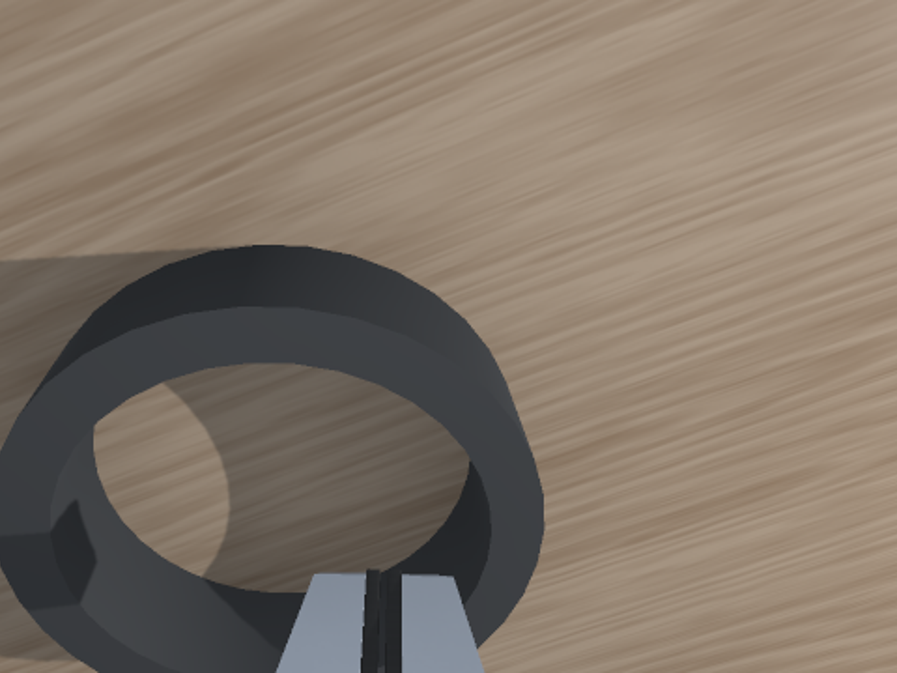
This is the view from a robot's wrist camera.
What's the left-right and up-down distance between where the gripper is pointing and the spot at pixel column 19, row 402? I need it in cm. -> 6.9 centimeters left / 1.6 centimeters up
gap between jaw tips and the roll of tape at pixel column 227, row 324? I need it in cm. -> 4.9 centimeters
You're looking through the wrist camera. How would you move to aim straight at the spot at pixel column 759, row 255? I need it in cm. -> 6.9 centimeters right / 4.3 centimeters up
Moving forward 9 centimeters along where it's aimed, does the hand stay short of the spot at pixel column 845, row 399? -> no
